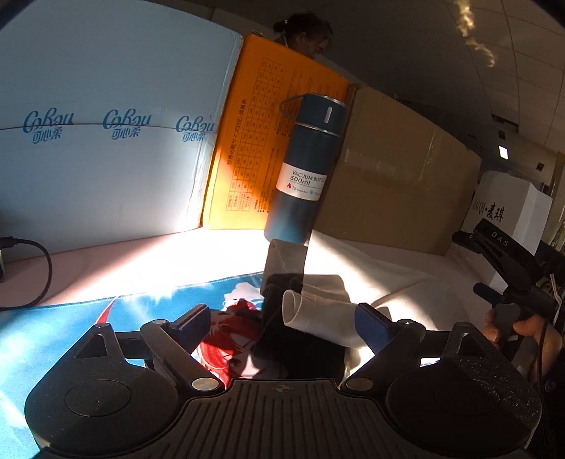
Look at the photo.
For this image, determine the depth of the point at x=116, y=309. approx. 176 mm
depth of the point at x=461, y=87 approx. 2815 mm
Depth comparison between the point at x=472, y=363 and the point at x=150, y=131: which is farther? the point at x=150, y=131
What's the camera's distance to the point at x=85, y=87? approx. 155 mm
is the point at x=65, y=315 behind the point at x=87, y=229 depth-wise
Yes or no? no
What is the direct line distance between the point at x=65, y=315 and the point at x=150, y=131? approx. 195 mm
From the point at x=85, y=87, how far is the point at x=116, y=309? approx. 200 mm
